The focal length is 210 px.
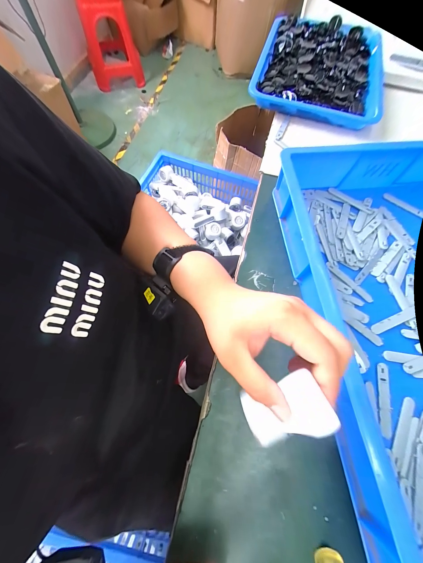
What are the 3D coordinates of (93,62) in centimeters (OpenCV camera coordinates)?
(-89.9, -166.5, 158.7)

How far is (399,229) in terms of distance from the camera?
0.405 meters

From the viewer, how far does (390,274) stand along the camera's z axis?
0.367 m

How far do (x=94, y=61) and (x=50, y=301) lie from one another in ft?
7.597

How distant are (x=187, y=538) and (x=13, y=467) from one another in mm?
209

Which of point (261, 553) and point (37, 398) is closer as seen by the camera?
point (37, 398)

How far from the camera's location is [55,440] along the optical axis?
7.96 inches

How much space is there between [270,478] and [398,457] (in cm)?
16.7

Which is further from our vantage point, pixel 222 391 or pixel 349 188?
pixel 349 188

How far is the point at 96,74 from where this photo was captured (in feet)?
5.490

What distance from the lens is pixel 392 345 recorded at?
32.6cm

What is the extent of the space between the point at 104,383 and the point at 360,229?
19.25 inches

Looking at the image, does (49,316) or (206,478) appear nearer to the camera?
(49,316)

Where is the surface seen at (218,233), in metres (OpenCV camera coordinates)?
(0.027, -0.186, 0.809)

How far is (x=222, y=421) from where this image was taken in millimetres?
287

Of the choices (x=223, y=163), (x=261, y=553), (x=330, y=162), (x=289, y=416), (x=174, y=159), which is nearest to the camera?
(x=289, y=416)

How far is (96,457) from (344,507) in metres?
0.311

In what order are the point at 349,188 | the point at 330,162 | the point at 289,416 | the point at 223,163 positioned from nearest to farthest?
1. the point at 289,416
2. the point at 330,162
3. the point at 349,188
4. the point at 223,163

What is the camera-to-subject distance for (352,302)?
1.136 feet

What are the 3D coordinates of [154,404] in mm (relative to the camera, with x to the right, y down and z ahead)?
(-98, 212, 358)

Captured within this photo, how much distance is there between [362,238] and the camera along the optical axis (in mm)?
393

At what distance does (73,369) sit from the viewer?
0.668 feet

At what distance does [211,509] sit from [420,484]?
0.258 meters
